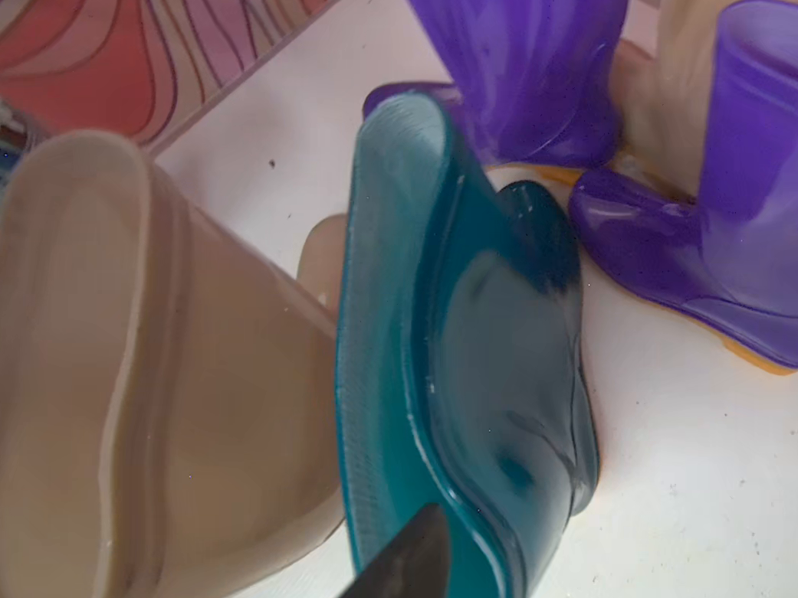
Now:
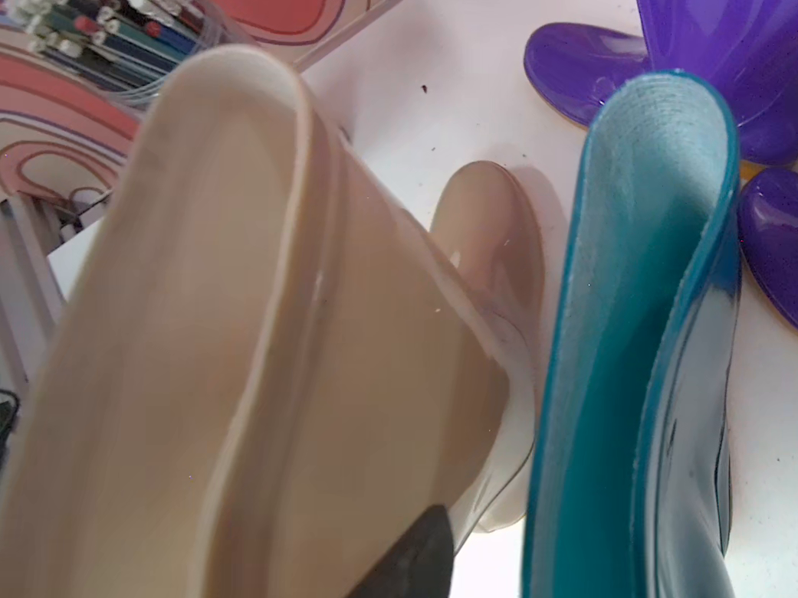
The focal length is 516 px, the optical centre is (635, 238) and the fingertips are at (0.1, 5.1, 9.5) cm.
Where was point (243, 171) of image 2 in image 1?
[94, 226]
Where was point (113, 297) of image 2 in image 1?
out of view
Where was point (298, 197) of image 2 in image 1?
[146, 238]
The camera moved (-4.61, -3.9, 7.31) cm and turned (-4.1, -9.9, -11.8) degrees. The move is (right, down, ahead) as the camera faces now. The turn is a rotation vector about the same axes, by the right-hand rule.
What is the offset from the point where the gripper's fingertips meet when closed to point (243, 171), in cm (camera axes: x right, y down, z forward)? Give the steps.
In image 1: (94, 226)
Lens distortion: small
Without the rotation = (94, 226) rotated by (4.1, 9.9, 11.8) degrees = (264, 106)
Shift in y = 106 - 171 = -65 px
Pixels from centre = 106 - 238 = -132 px
Depth = (focal length * move down - pixels from centre * move ahead) / shift = (516 * (-3.9) - (-132) * 7.31) / (-65) = (-2012.4 - (-964.92)) / (-65) = -1047.48 / (-65) = 16.1 cm
Right of the camera = (x - centre x) * depth / focal length = (243 - 635) * 16.1 / 516 = -12.2 cm
Down from the camera = (y - centre y) * depth / focal length = (171 - 238) * 16.1 / 516 = -2.1 cm
From the fingertips = (right, down, depth) - fingertips = (-12.2, -2.1, 16.1) - (0.1, 5.1, 9.5) = (-12.3, -7.2, 6.6) cm
Between the fingers? no
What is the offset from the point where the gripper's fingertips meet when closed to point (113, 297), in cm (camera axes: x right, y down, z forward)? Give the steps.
In image 1: out of view, so can't triangulate
Depth ~ 13.2 cm
Right of the camera = (x - centre x) * depth / focal length = (113 - 635) * 13.2 / 516 = -13.4 cm
Down from the camera = (y - centre y) * depth / focal length = (297 - 238) * 13.2 / 516 = 1.5 cm
From the fingertips = (right, down, depth) - fingertips = (-13.4, 1.5, 13.2) - (0.1, 5.1, 9.5) = (-13.5, -3.6, 3.7) cm
Between the fingers? no
